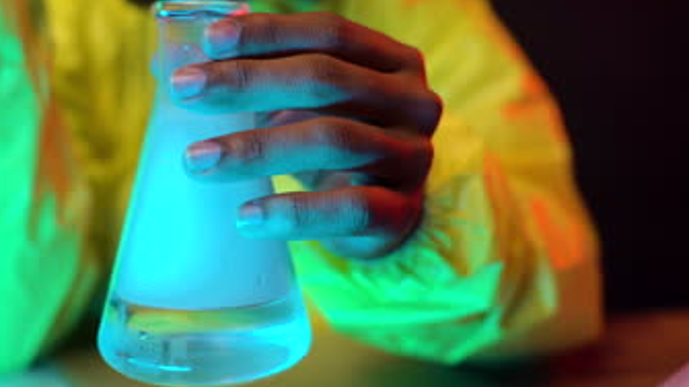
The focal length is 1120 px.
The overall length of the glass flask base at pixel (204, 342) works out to 3.4 in.
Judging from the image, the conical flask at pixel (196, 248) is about 6.3 in long.
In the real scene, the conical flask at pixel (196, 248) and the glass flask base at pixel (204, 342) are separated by 1.5 in, point to point.
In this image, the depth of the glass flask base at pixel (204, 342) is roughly 17.8 in.
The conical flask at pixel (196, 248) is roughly 2.7 in across.
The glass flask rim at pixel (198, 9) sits 17.7 in from the camera.
